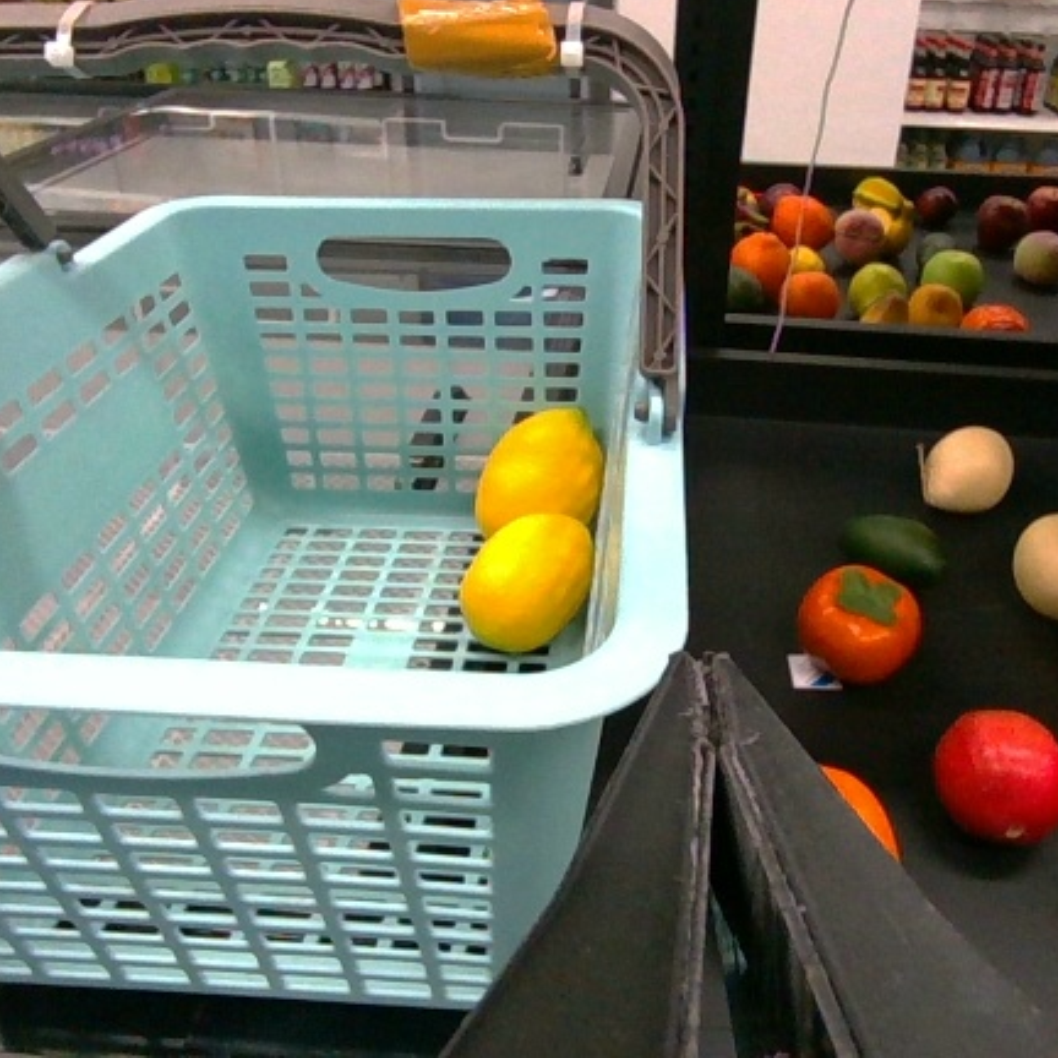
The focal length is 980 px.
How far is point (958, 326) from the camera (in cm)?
121.1
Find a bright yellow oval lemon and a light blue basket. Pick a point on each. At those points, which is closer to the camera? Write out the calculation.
Bright yellow oval lemon: pixel (525, 581), depth ≈ 46.4 cm
Light blue basket: pixel (275, 390), depth ≈ 55.8 cm
Depths: 46.4 < 55.8
Closer: bright yellow oval lemon
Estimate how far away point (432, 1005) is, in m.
0.325
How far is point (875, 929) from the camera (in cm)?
6.5
